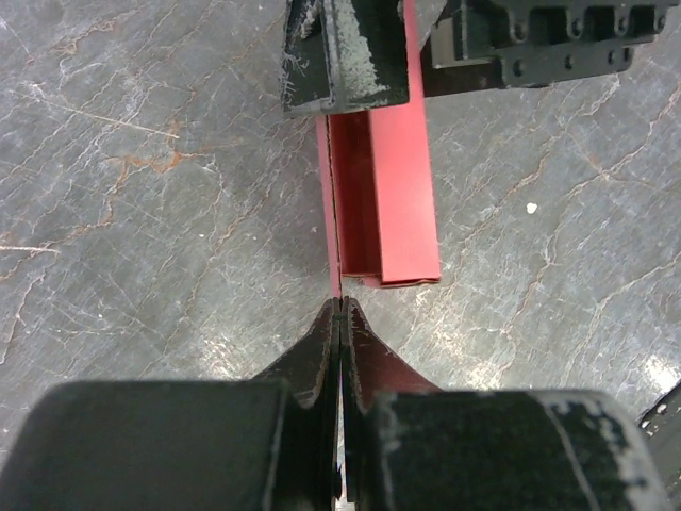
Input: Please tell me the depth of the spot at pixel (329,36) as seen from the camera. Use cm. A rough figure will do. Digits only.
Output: 9
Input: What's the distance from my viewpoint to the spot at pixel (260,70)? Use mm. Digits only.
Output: 242
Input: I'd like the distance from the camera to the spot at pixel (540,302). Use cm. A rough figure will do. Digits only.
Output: 26
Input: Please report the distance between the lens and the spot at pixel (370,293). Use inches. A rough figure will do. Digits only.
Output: 10
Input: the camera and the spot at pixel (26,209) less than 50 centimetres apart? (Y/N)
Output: Y
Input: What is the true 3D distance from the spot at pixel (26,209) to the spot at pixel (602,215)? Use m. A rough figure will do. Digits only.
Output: 0.34
